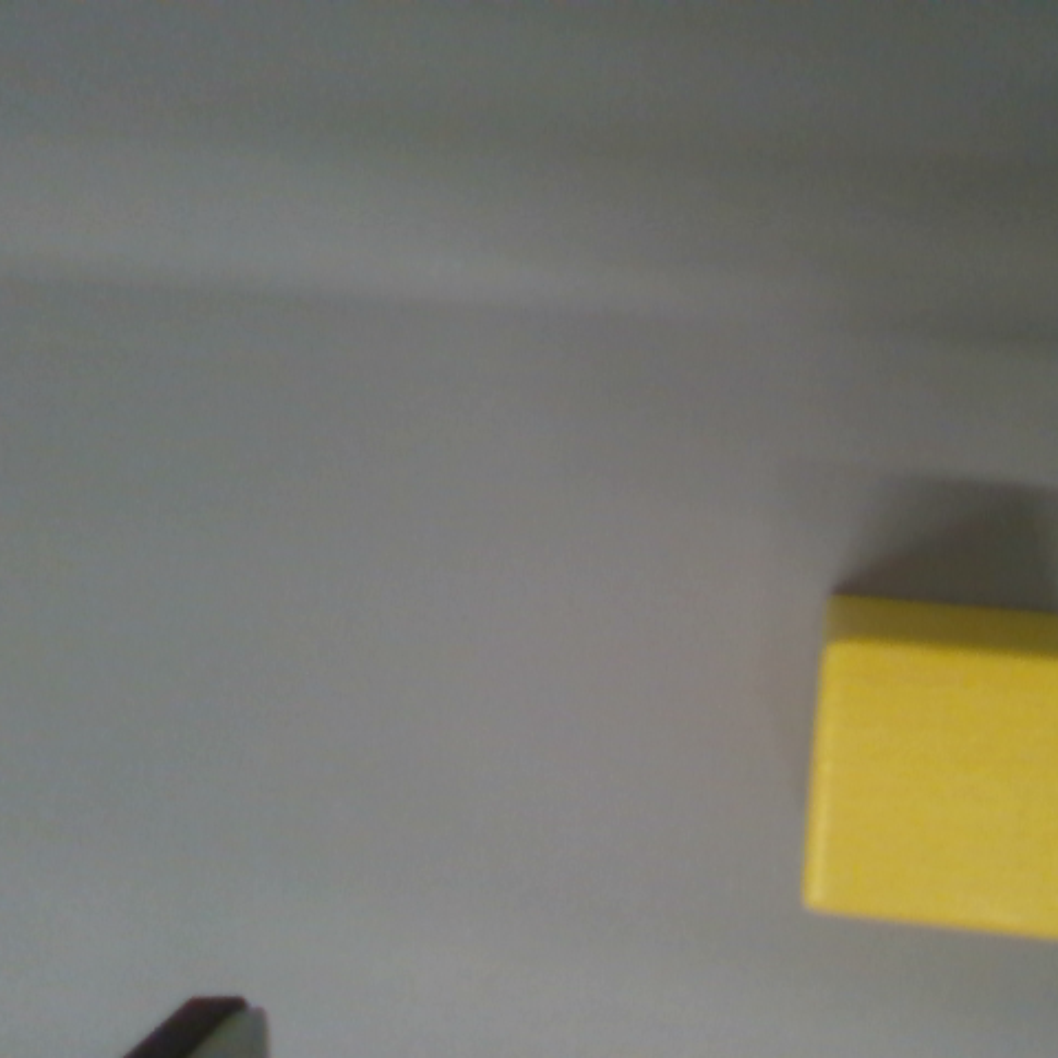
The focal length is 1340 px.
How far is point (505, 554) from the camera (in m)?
0.25
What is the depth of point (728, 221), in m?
0.24
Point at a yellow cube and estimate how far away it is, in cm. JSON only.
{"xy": [964, 717], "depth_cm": 20.5}
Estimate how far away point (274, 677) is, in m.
0.25
